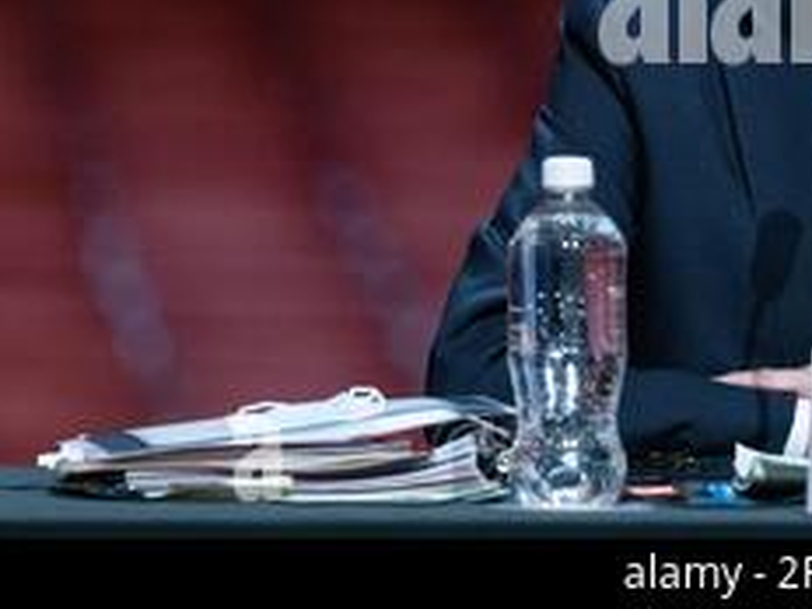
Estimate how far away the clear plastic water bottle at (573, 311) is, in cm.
541.0
